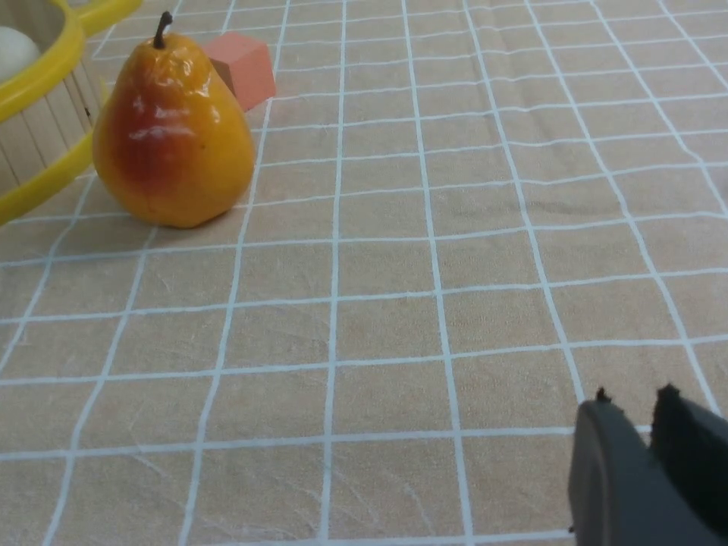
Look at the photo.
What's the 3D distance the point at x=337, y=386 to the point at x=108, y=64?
Approximately 369 mm
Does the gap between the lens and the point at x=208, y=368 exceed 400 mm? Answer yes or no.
No
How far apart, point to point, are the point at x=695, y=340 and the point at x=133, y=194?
Approximately 259 mm
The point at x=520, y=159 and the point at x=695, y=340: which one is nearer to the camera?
The point at x=695, y=340
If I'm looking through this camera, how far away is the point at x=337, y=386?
Approximately 279 mm
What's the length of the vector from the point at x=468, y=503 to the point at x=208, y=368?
Approximately 124 mm
